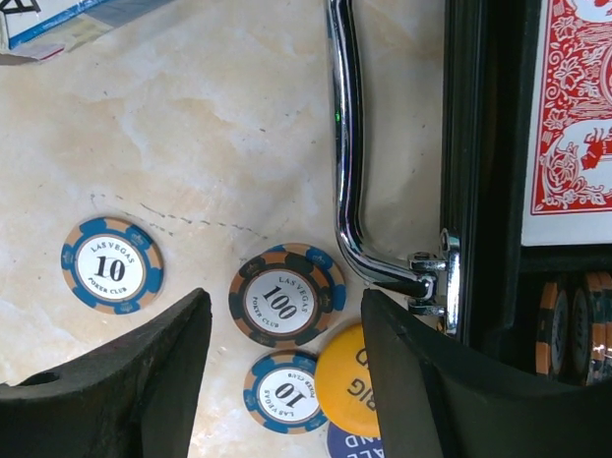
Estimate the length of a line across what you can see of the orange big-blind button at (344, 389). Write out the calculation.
True size ≈ 4.2 cm
Edges: (335, 336), (352, 433)
Apparent size = √((352 - 335)² + (433 - 336)²) = 98 px
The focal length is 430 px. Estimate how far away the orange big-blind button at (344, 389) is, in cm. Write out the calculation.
Depth = focal length × true size / apparent size = 430 × 4.2 / 98 = 18.4 cm
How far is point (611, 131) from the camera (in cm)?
11.6
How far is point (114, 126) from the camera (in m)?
0.15
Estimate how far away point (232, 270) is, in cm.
16.6
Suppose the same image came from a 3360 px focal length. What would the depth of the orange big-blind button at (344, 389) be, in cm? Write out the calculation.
Depth = focal length × true size / apparent size = 3360 × 4.2 / 98 = 144.0 cm
